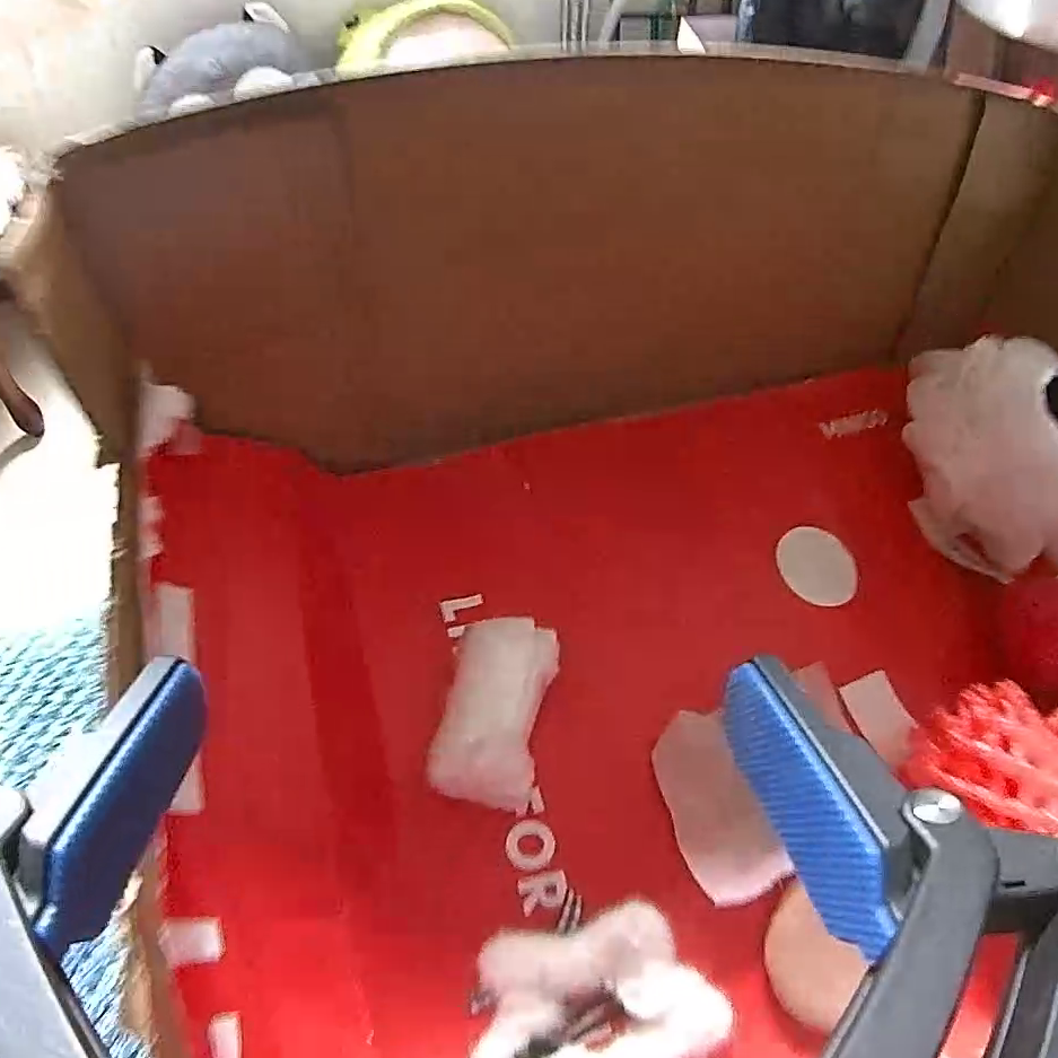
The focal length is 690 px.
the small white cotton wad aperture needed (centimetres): 2.8
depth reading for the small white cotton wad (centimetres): 20.0
